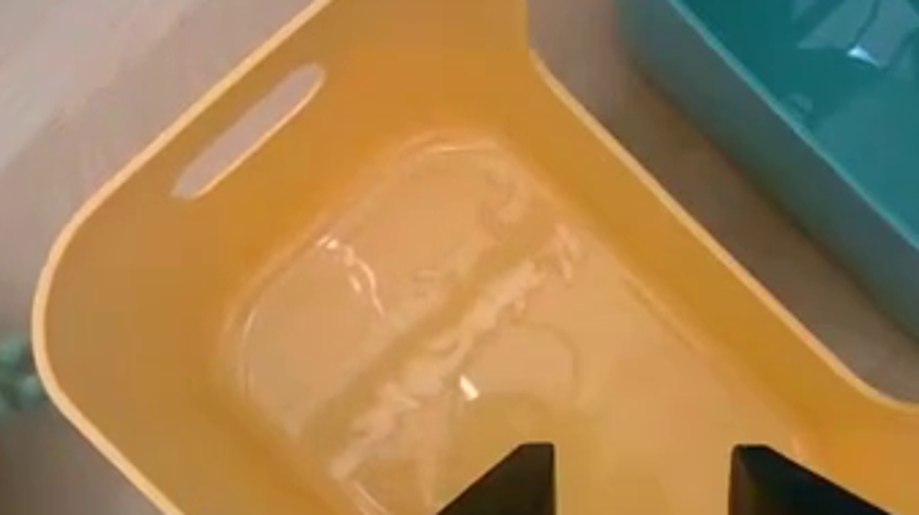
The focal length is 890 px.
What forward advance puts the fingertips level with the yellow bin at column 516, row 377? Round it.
approx. 16 centimetres
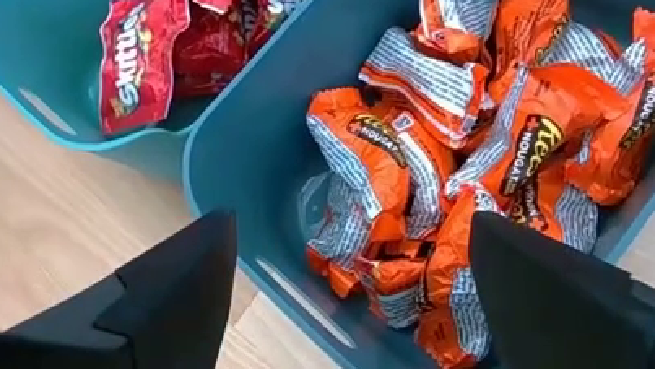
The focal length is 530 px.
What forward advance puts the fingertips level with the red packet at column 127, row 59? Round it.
approx. 17 centimetres
